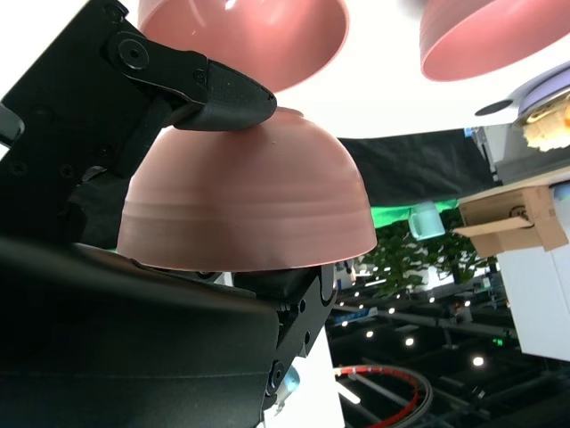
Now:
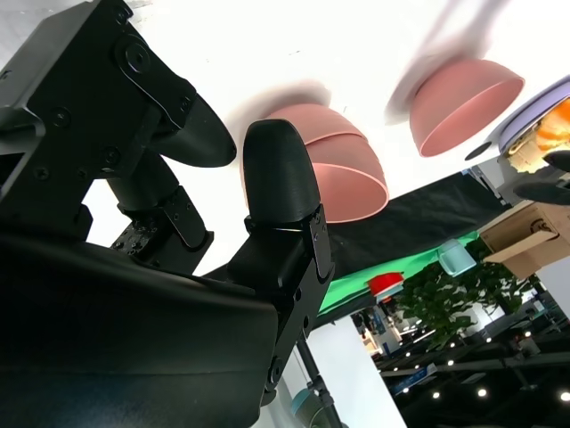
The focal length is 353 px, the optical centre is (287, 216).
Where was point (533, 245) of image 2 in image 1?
[506, 229]
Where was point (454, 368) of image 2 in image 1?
[393, 316]
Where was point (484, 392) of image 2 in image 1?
[411, 341]
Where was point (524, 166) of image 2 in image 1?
[537, 140]
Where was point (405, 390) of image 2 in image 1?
[344, 324]
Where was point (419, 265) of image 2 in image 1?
[387, 219]
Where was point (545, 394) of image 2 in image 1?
[461, 355]
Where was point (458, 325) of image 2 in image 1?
[409, 282]
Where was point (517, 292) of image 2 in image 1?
[472, 267]
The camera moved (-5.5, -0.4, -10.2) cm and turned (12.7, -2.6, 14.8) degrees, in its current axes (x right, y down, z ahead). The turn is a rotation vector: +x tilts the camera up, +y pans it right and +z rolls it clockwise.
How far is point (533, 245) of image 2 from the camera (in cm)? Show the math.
In image 1: (506, 229)
Lens distortion: small
Corrected for the turn = (506, 229) rotated by (-12.7, 2.6, -14.8) degrees = (538, 248)
Shift in x = 538 - 533 = 5 px, too small to triangulate
Estimated depth ≈ 186.4 cm
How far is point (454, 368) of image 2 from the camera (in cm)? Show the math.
In image 1: (393, 316)
Lens distortion: small
Corrected for the turn = (393, 316) rotated by (-12.7, 2.6, -14.8) degrees = (456, 372)
Shift in y = 372 - 368 = 4 px, too small to triangulate
Estimated depth ≈ 512.4 cm
